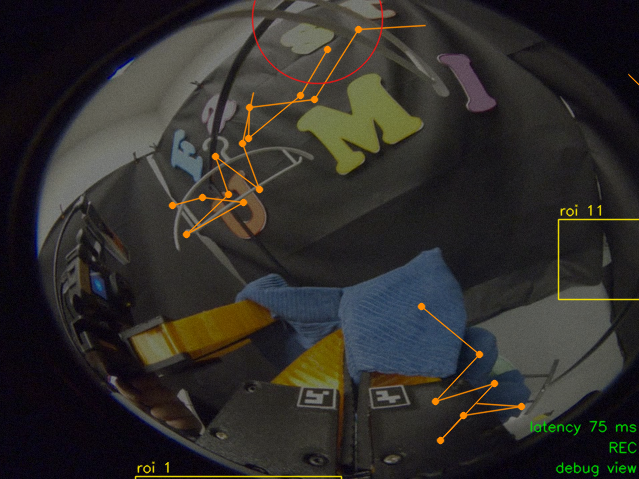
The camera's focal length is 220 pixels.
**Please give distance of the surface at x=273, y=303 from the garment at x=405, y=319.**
101 mm.

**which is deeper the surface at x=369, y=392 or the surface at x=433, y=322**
The surface at x=433, y=322.

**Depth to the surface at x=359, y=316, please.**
110 mm.

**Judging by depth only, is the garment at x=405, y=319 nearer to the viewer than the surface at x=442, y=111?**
Yes.

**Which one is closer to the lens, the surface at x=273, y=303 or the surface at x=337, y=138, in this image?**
The surface at x=273, y=303.

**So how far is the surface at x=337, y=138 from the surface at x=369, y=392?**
754 mm.

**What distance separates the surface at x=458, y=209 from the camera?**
622 mm.

